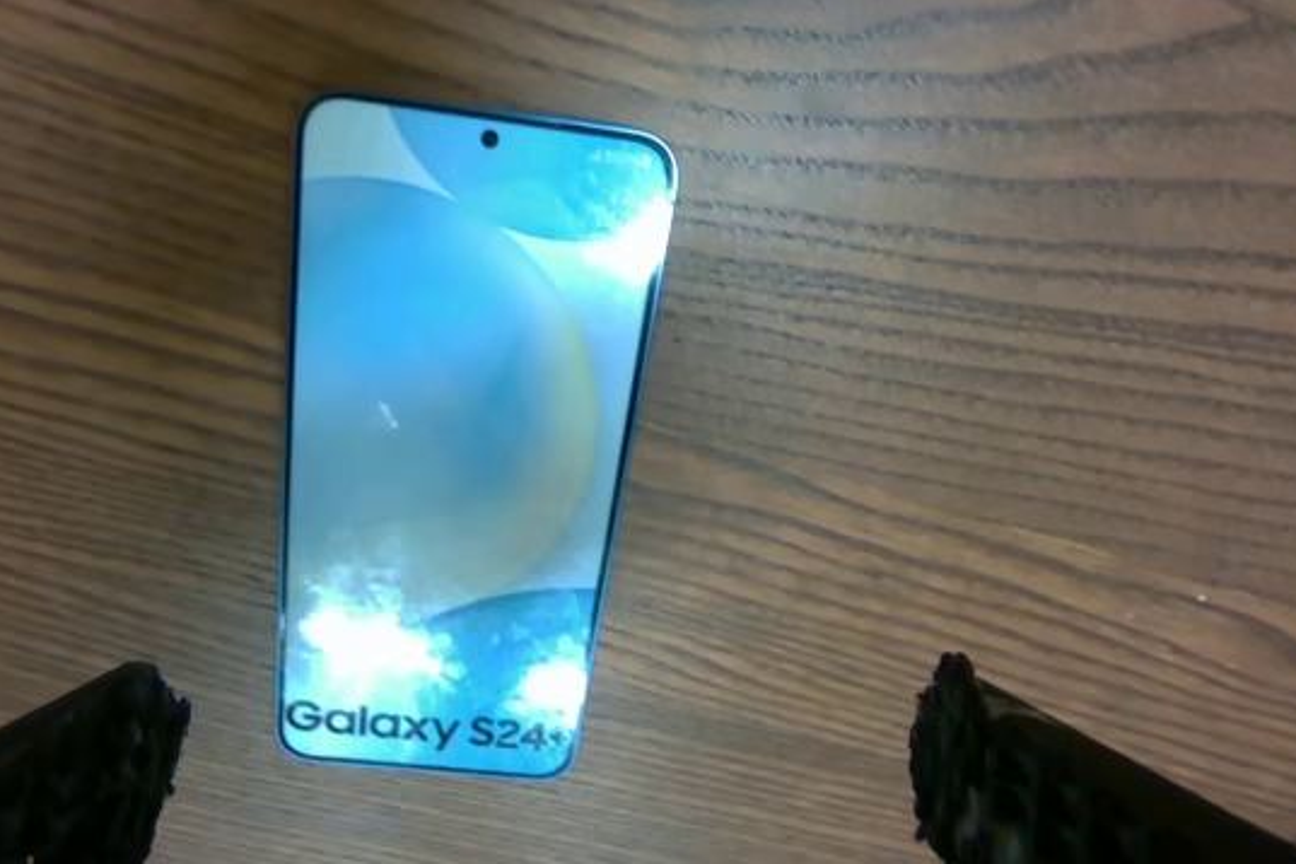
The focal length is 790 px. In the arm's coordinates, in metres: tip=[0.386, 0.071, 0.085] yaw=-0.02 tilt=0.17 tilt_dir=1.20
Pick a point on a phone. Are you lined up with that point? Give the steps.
Phone: pixel (483, 220)
Spot straight below the gripper: (532, 474)
Offset right in the image ≈ -0.009 m
Offset up in the image ≈ 0.055 m
Image right, in the arm's axes = (cos(yaw), sin(yaw)) = (cos(-0.02), sin(-0.02)) = (1.000, -0.020)
Image up, in the arm's axes = (-sin(yaw), cos(yaw)) = (0.020, 1.000)
Move = offset right × image right + offset up × image up = -0.009 × (1.000, -0.020) + 0.055 × (0.020, 1.000) = (-0.008, 0.055) m
New position = tip + move = (0.386, 0.071) + (-0.008, 0.055) = (0.378, 0.126) m
Length of the move = √((-0.008)² + 0.055²) = 0.056 m
Lined up (within 0.02 m)? 0.056 ≥ 0.02, so no
